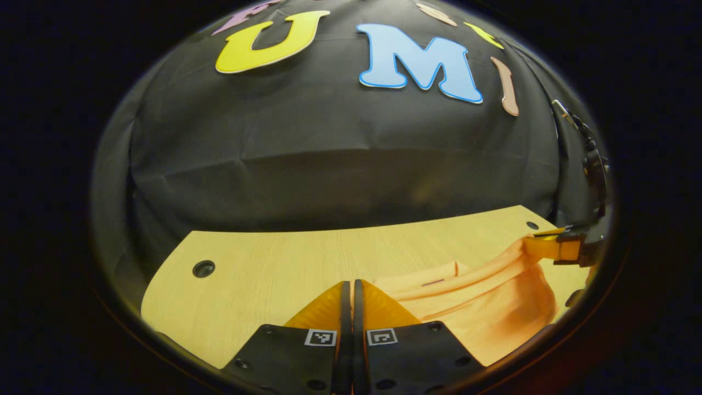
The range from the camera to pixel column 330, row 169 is 0.357 m.
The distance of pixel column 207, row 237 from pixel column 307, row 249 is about 0.280 m.
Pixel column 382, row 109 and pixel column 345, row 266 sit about 0.360 m from each other.
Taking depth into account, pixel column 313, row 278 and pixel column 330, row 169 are 0.240 m apart.
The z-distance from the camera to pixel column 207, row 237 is 0.325 m.
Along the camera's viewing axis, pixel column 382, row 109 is 0.328 m out.
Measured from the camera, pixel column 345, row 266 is 0.274 m away.
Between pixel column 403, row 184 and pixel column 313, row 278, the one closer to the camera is pixel column 313, row 278.
